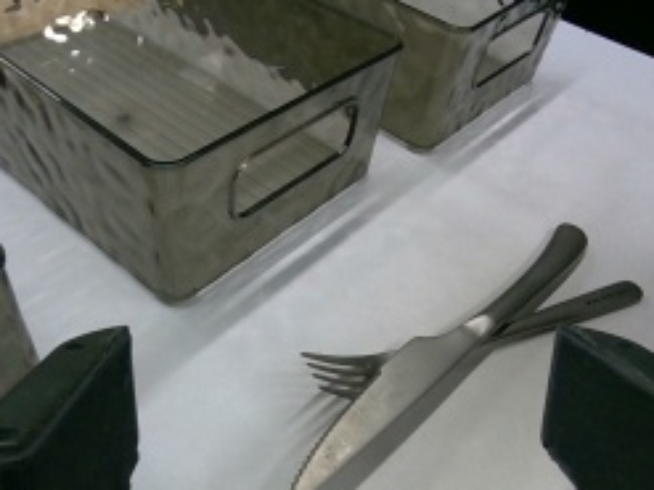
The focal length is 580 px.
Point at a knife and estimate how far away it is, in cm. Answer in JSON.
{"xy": [427, 358], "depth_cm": 23.3}
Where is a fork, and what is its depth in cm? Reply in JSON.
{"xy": [345, 374], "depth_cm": 23.5}
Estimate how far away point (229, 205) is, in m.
0.23
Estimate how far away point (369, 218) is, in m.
0.30
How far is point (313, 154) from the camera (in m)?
0.33
